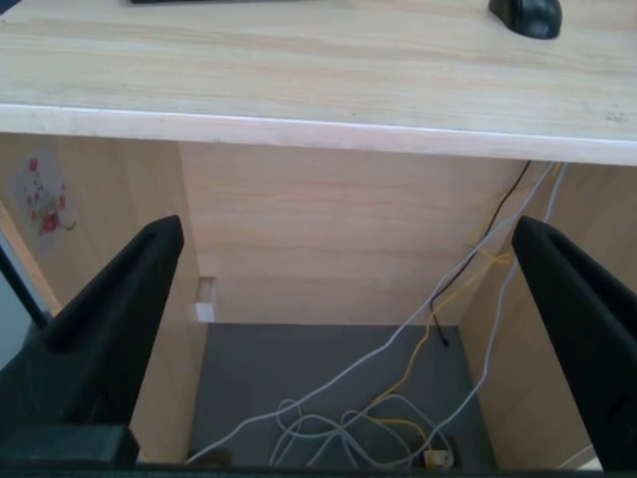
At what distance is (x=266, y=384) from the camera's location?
113.7 cm

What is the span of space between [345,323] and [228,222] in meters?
0.49

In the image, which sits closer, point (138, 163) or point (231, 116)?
point (231, 116)

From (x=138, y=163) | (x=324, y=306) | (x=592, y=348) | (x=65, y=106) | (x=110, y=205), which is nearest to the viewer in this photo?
(x=592, y=348)

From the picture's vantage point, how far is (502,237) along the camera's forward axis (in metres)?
1.04

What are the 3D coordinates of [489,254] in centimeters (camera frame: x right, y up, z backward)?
(42.1, -3.9, -107.9)

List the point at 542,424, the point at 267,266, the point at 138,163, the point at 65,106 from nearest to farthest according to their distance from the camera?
the point at 65,106 → the point at 138,163 → the point at 542,424 → the point at 267,266

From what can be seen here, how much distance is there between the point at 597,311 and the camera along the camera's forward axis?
96 millimetres

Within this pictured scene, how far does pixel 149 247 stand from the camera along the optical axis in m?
0.12

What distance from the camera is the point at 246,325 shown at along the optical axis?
124.1 centimetres

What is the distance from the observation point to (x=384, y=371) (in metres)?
1.18

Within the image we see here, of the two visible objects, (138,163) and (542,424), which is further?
(542,424)

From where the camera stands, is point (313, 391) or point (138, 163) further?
point (313, 391)

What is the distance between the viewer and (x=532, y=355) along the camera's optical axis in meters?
0.94

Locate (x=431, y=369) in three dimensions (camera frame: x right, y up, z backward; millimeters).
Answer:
(312, -362, -1198)

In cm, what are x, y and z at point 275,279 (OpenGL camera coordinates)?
(-11.1, -10.5, -111.8)

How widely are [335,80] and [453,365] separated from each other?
1.08 meters

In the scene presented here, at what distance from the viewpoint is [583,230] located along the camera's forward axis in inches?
31.42

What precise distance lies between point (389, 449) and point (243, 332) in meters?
0.49

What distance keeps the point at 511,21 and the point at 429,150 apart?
0.793ft

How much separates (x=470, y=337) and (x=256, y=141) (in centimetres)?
111.4

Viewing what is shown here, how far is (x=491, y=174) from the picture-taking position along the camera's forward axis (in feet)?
2.98

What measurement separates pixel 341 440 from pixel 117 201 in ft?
2.68
